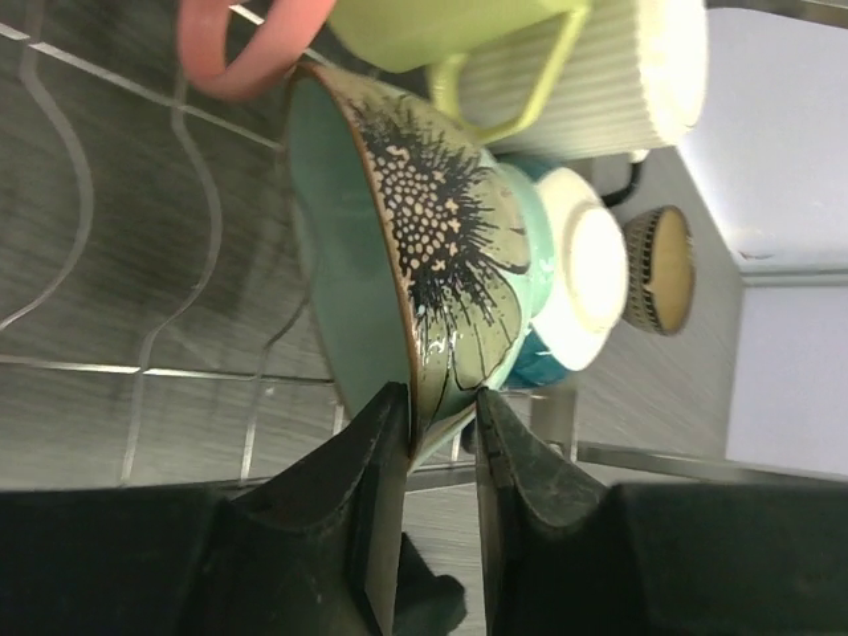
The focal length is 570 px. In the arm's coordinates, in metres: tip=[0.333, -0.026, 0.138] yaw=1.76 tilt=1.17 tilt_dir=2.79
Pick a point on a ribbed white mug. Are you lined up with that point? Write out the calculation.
Ribbed white mug: pixel (628, 93)
Where the gripper would land if it went straight down: (201, 373)
Gap right in the picture ≈ 0.102 m
Gap up in the picture ≈ 0.111 m
Picture right, in the arm's axes = (cos(yaw), sin(yaw)) = (cos(1.76), sin(1.76)) = (-0.188, 0.982)
Picture up, in the arm's axes = (-sin(yaw), cos(yaw)) = (-0.982, -0.188)
Move = gap right * picture right + gap up * picture up = 0.102 * (-0.188, 0.982) + 0.111 * (-0.982, -0.188) = (-0.128, 0.079) m
New position = tip + move = (0.333, -0.026) + (-0.128, 0.079) = (0.205, 0.053) m
Length of the move = sqrt((-0.128)^2 + 0.079^2) = 0.150 m
Lined up (within 0.02 m)? 0.150 >= 0.02, so no
